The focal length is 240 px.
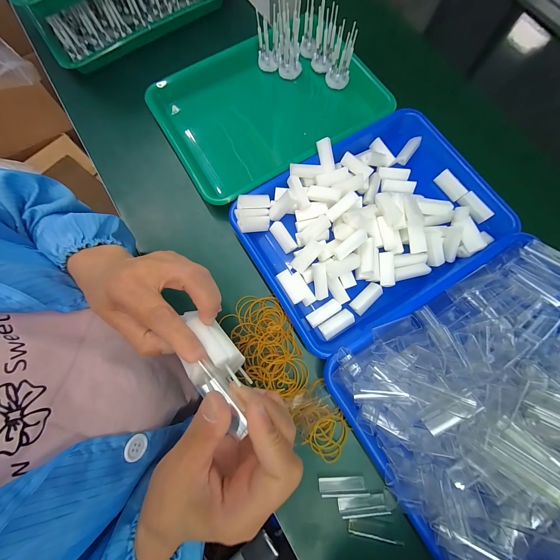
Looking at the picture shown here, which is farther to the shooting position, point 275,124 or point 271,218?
point 275,124

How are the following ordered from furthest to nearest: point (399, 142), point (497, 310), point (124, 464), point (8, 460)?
point (399, 142) → point (497, 310) → point (124, 464) → point (8, 460)

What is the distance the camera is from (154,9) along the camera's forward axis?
0.427m

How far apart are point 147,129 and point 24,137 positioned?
0.527m

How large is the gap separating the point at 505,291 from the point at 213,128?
55.6cm

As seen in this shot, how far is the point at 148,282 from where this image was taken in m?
0.181

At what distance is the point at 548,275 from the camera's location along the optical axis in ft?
0.951

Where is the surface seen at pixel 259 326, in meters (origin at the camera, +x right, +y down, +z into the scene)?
(-0.027, 0.061, 0.314)

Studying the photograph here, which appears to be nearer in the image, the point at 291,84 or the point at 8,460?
the point at 8,460

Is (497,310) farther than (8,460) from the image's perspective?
Yes

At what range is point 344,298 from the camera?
1.022ft

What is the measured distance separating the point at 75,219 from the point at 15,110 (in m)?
0.668

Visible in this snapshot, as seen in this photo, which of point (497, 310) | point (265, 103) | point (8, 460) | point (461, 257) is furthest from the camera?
point (265, 103)

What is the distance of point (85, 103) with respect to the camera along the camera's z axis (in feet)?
1.393

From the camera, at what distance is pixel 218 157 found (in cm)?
52.3

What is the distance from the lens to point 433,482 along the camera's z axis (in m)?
0.247

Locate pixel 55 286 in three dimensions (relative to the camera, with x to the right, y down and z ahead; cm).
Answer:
(-19.2, 0.5, 20.4)

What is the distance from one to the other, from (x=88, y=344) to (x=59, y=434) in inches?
2.64

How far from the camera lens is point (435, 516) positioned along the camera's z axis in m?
0.243

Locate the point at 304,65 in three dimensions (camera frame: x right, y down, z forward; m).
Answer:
(0.044, -0.387, 0.430)

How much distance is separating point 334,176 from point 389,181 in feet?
0.300

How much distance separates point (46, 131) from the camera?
634mm

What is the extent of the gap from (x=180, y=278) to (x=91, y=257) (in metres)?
0.129
